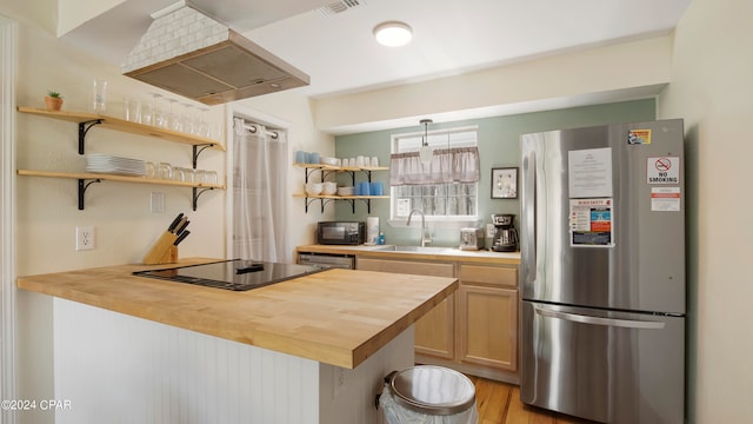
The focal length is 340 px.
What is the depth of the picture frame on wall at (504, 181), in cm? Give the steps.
Opposite edges: (504, 167), (504, 199)
Physical span ~ 29.3 cm
Span in the image = 199 - 167 = 32 px
Distance from the camera = focal length * physical span / span in the image = 340 * 29.3 / 32 = 311.3 cm
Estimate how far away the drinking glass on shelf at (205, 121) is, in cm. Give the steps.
Opposite edges: (204, 108), (207, 138)
Physical span ~ 19.5 cm
Span in the image = sqrt((207 - 204)**2 + (138 - 108)**2) = 30 px
Distance from the camera = focal length * physical span / span in the image = 340 * 19.5 / 30 = 221.0 cm
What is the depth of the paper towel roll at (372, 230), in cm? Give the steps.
Opposite edges: (373, 216), (373, 244)
Physical span ~ 29.4 cm
Span in the image = 244 - 216 = 28 px
Distance from the camera = focal length * physical span / span in the image = 340 * 29.4 / 28 = 357.0 cm
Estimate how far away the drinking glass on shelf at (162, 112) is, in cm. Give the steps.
Opposite edges: (161, 95), (165, 128)
Physical span ~ 19.6 cm
Span in the image = sqrt((165 - 161)**2 + (128 - 95)**2) = 33 px
Distance from the camera = focal length * physical span / span in the image = 340 * 19.6 / 33 = 201.9 cm
